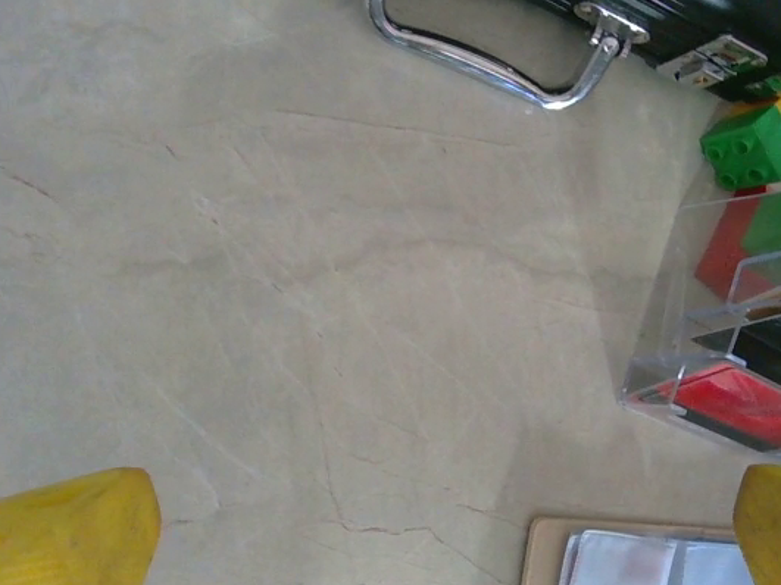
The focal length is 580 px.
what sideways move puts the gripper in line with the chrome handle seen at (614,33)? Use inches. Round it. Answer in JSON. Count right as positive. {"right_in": 3}
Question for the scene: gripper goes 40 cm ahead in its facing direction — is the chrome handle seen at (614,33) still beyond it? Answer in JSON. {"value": false}
